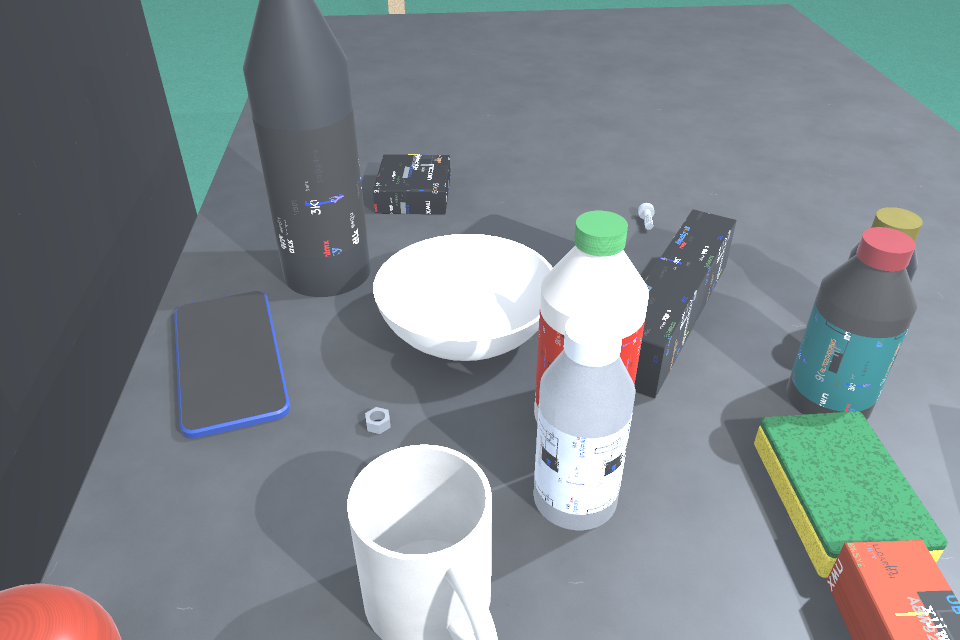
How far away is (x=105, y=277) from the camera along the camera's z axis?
1065 millimetres

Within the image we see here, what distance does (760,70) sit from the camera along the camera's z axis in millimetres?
1065

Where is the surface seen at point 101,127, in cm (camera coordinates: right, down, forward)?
(-53.0, -26.9, 107.5)

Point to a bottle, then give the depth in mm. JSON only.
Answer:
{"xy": [583, 425], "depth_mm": 408}

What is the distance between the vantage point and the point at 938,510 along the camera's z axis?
47.4cm

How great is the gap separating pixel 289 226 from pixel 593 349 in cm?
31.9

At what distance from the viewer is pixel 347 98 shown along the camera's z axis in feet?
1.881

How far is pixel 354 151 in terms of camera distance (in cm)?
60.2

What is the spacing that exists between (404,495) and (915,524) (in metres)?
0.289

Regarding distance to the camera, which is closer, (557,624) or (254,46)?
(557,624)

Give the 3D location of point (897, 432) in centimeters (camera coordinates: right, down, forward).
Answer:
(28.6, 7.7, 52.6)

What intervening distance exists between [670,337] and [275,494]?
0.927 feet

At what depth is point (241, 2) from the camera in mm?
4194

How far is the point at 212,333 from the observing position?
60.0cm

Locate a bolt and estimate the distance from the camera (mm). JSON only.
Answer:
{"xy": [646, 214], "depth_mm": 736}

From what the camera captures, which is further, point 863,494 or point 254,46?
point 254,46

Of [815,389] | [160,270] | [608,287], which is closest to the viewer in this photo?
[608,287]

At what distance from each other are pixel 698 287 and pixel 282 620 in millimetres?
367

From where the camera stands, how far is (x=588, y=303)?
449 millimetres
